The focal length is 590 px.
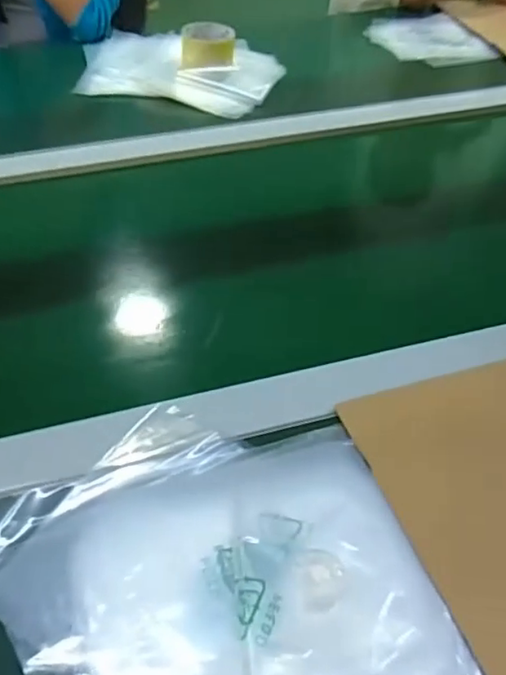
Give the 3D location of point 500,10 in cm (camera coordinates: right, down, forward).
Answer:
(50.3, -66.7, 124.8)

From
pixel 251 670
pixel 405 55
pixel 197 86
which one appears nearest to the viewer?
pixel 251 670

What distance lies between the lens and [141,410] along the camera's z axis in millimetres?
479

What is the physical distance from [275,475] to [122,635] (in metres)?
0.147

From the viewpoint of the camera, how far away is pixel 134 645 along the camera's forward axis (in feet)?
1.109

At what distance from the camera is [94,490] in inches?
16.22

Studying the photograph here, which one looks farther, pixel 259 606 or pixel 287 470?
pixel 287 470

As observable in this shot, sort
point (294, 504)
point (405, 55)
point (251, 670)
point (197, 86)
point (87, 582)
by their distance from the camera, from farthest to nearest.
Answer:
1. point (405, 55)
2. point (197, 86)
3. point (294, 504)
4. point (87, 582)
5. point (251, 670)

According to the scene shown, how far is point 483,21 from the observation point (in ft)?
4.135

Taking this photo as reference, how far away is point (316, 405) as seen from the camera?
476mm

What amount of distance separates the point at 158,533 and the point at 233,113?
2.143 ft

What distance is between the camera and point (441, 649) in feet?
1.167

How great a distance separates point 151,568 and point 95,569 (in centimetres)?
3.6

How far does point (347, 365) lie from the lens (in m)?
0.497

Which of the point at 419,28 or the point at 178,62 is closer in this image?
the point at 178,62

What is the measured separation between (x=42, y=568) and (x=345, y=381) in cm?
26.7

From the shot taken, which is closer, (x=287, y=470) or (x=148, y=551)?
(x=148, y=551)

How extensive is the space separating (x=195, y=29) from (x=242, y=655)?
89.6 centimetres

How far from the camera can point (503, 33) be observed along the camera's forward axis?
1266mm

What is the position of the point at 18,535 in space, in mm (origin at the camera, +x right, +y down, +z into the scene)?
(-160, 136, 392)

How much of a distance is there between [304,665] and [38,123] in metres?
1.078

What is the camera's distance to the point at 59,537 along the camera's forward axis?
0.390 metres

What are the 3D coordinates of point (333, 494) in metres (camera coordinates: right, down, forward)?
(0.056, 0.111, 0.418)
